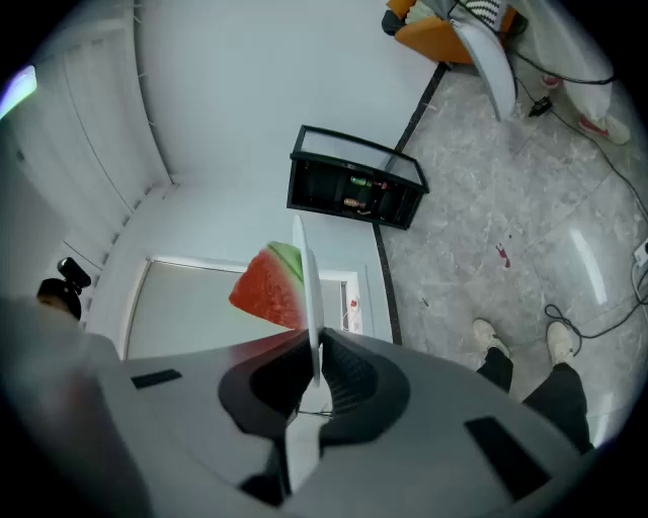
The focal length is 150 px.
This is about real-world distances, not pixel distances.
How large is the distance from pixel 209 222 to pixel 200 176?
69.0 centimetres

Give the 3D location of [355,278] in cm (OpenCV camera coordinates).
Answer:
(29.9, 19.7, 139.6)

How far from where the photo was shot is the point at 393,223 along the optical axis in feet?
4.02

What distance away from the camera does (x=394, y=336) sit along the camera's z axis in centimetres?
120.1

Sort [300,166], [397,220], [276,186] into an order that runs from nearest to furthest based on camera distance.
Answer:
1. [300,166]
2. [397,220]
3. [276,186]

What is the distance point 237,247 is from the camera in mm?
1310

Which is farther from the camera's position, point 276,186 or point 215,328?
point 276,186

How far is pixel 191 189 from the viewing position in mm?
1498

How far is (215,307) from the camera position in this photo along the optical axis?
1.15 m

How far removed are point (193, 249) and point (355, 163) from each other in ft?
5.26

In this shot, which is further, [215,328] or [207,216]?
[207,216]

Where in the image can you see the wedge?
[269,291]

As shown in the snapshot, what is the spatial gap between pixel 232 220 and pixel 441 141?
199.7cm

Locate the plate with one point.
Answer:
(309, 288)

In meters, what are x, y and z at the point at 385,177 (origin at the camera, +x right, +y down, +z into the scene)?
(0.431, -0.563, 0.959)

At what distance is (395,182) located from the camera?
1.03m

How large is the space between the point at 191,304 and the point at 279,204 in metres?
1.32

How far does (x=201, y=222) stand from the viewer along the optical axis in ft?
4.42

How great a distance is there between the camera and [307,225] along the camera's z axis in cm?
153.3
